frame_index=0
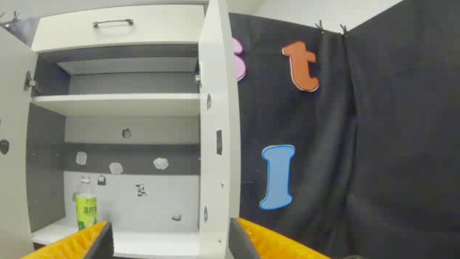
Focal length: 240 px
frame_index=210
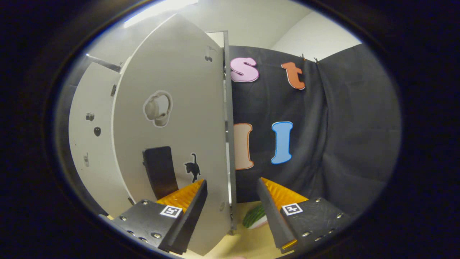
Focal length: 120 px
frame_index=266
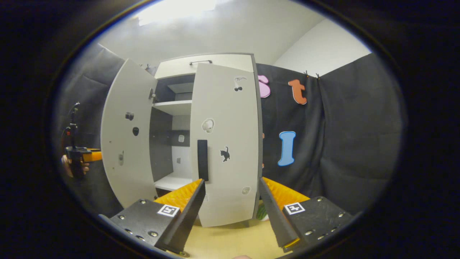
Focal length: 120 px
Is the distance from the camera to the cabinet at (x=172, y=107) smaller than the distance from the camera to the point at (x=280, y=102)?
yep
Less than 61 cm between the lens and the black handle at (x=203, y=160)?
yep
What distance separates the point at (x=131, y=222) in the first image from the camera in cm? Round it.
Relative to the camera, the point at (x=131, y=222) in the first image sits at a depth of 75 cm.
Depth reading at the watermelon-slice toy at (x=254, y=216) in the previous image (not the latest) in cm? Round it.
The estimated depth of the watermelon-slice toy at (x=254, y=216) in the previous image (not the latest) from the camera is 45 cm.
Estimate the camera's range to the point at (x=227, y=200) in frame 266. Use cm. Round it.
The camera sees the point at (x=227, y=200) in frame 266 at a depth of 39 cm.
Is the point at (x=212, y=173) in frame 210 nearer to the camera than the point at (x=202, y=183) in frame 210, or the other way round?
Looking at the point at (x=202, y=183) in frame 210 and the point at (x=212, y=173) in frame 210, the camera sits closer to the point at (x=202, y=183) in frame 210.
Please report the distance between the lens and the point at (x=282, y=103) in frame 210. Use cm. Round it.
In camera coordinates, the point at (x=282, y=103) in frame 210 has a depth of 69 cm.
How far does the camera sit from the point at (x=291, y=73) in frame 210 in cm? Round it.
The point at (x=291, y=73) in frame 210 sits 68 cm from the camera.
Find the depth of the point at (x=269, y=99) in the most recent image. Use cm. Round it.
Relative to the camera, the point at (x=269, y=99) in the most recent image sits at a depth of 83 cm.
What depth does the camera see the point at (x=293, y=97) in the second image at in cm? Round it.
The distance between the lens and the point at (x=293, y=97) in the second image is 69 cm.
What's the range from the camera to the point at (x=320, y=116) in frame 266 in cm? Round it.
The point at (x=320, y=116) in frame 266 has a depth from the camera of 87 cm.
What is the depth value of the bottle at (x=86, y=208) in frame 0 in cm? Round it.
The camera is separated from the bottle at (x=86, y=208) in frame 0 by 53 cm.
